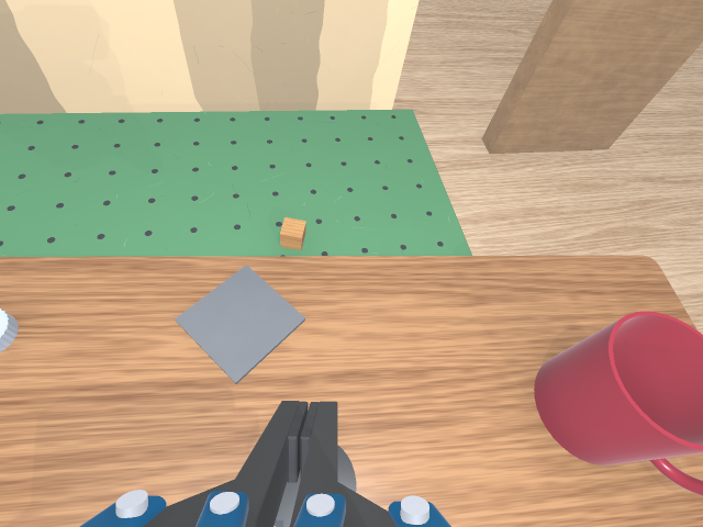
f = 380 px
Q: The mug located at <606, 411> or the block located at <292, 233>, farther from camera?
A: The block
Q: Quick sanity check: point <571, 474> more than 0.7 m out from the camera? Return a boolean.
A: False
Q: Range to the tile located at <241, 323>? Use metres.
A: 0.322 m
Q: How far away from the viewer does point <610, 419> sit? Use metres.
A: 0.252 m
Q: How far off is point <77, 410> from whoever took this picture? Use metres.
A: 0.277 m
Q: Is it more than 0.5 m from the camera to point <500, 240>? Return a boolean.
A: True
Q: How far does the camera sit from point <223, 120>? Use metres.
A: 0.462 m
